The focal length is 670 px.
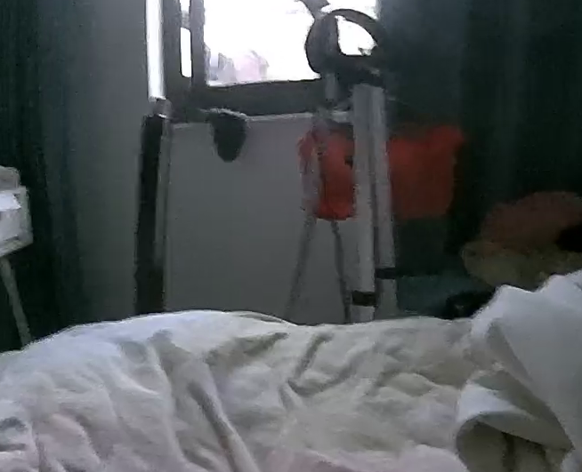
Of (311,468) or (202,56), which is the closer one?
(311,468)

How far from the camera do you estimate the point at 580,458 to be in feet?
1.204

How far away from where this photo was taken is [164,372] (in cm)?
62.3

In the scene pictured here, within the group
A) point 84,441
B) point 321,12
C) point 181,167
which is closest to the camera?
point 84,441

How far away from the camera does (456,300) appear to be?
1.409 m

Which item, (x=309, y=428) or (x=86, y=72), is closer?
(x=309, y=428)

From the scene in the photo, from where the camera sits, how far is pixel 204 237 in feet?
6.219

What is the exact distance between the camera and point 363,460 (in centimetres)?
48.6

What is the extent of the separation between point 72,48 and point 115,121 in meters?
0.295

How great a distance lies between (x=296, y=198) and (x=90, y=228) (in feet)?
2.203

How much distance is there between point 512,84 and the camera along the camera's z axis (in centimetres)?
162.4

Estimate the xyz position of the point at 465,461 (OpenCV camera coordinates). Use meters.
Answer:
(0.121, 0.158, 0.435)

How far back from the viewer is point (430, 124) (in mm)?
1377

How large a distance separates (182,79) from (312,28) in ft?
3.057

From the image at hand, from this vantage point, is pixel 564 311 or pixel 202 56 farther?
pixel 202 56

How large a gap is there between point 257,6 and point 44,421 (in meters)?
1.686

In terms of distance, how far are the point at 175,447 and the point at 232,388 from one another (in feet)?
0.332

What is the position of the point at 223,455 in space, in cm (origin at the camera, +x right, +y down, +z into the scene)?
(-5.6, 17.0, 50.2)

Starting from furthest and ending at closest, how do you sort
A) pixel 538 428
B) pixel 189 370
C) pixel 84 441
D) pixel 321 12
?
pixel 321 12, pixel 189 370, pixel 84 441, pixel 538 428

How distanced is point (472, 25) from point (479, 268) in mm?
652

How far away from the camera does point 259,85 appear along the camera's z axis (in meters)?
1.899

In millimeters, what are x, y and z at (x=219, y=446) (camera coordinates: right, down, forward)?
(-61, 167, 515)

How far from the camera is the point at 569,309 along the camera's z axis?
1.502 feet
